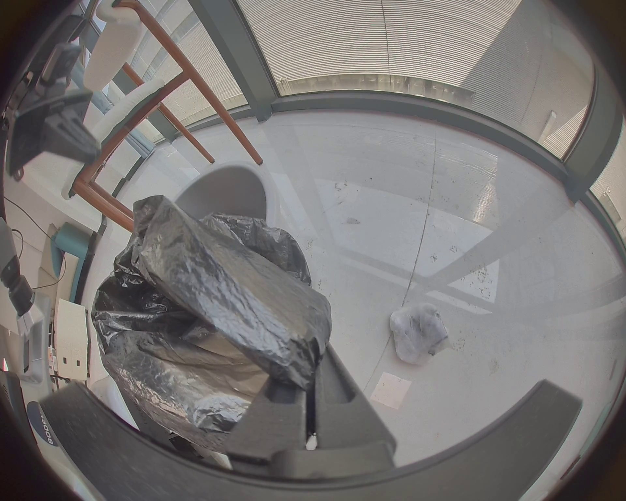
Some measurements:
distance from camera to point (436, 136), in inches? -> 16.1 in
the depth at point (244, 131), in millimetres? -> 733 mm
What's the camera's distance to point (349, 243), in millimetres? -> 362 mm
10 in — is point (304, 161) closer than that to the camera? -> nope
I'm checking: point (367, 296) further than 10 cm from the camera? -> yep
